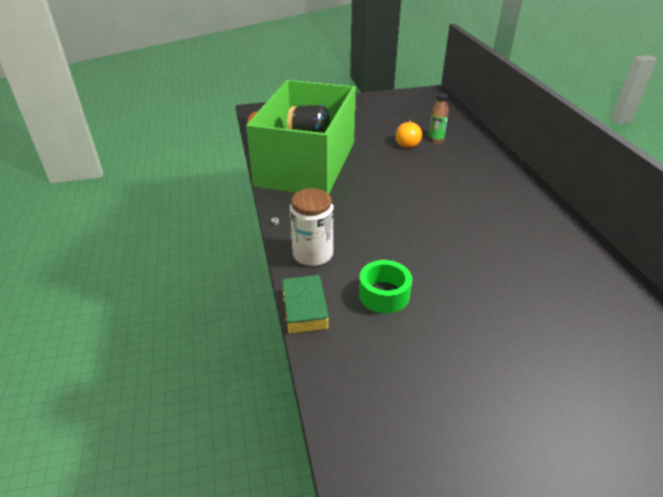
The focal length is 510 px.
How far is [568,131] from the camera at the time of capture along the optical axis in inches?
47.76

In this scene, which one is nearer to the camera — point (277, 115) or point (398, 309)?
point (398, 309)

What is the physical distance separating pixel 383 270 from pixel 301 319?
0.21 meters

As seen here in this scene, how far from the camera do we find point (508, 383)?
840mm

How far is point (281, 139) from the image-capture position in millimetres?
1203

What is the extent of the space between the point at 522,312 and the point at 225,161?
2.09m

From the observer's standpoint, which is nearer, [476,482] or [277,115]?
[476,482]

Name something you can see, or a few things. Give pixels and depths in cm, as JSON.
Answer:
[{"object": "bottle", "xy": [438, 120], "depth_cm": 144.4}, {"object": "sponge", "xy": [305, 304], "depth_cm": 93.6}, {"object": "jar", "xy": [312, 226], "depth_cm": 99.7}]

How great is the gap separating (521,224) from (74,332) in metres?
1.53

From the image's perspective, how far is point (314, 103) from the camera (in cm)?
144.4

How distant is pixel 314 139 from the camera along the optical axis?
1.18 meters

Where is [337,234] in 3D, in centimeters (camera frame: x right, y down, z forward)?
(1.4, -3.3, 115.4)

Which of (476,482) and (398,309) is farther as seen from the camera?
(398,309)

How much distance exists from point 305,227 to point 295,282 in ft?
0.36

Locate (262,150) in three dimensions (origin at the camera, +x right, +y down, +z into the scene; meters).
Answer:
(-0.169, -0.240, 1.236)

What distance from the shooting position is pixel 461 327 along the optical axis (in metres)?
0.94

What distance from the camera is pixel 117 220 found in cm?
231.9

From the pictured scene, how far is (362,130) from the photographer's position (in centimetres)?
155.9
